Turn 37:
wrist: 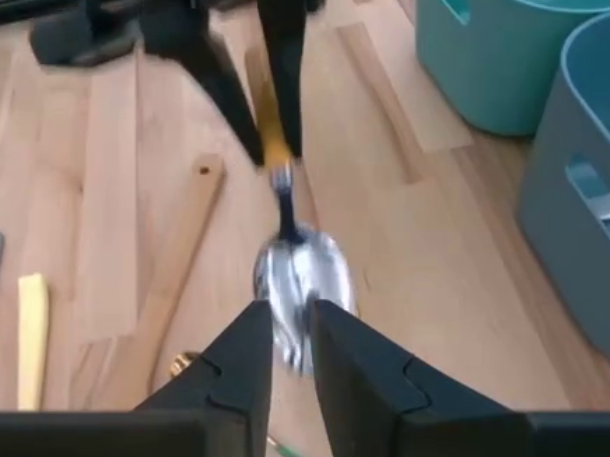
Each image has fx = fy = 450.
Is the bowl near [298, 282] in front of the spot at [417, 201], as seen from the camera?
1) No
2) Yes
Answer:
2
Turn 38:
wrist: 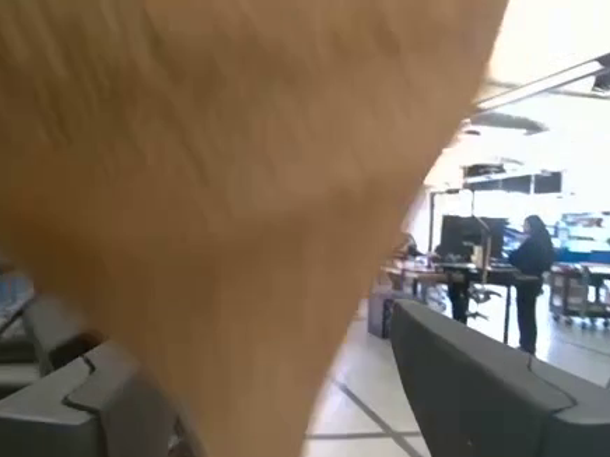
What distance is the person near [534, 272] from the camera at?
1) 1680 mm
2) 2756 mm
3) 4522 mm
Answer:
3
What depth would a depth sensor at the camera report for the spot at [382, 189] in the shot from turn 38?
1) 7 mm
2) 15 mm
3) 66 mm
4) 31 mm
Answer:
3
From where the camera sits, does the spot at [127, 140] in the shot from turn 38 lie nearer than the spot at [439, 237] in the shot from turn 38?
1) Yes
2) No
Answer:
1
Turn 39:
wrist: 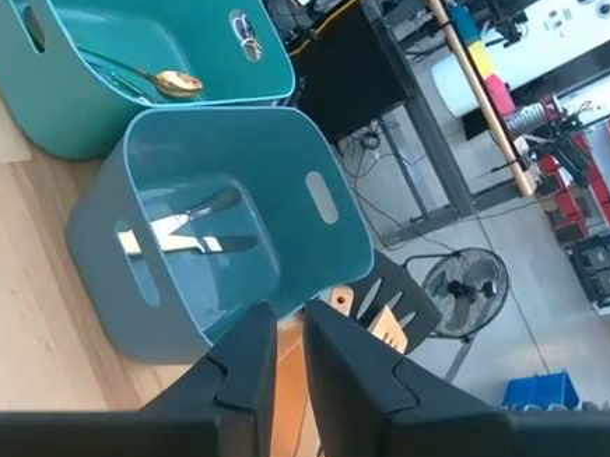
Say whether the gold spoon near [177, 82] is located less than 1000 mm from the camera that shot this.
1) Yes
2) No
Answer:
1
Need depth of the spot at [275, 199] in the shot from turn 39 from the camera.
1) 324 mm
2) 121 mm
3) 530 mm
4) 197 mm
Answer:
3
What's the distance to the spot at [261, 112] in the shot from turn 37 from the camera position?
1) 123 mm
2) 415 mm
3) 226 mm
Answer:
3
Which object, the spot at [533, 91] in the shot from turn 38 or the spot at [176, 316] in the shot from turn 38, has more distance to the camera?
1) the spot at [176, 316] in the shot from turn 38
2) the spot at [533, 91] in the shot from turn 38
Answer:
2
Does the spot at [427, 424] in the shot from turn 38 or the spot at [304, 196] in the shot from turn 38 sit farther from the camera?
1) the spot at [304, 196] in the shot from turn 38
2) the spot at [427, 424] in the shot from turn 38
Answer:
2
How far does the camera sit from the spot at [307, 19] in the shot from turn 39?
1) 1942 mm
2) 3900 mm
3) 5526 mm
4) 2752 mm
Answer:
4
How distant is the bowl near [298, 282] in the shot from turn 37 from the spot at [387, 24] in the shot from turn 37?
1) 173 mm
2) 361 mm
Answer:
2
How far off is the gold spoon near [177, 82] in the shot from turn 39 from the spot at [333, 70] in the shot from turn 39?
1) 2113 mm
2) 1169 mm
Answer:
1
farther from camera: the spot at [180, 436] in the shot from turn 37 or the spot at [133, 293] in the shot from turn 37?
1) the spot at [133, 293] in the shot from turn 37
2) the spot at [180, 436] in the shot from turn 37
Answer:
1
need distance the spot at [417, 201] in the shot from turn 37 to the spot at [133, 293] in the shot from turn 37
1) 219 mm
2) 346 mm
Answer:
1
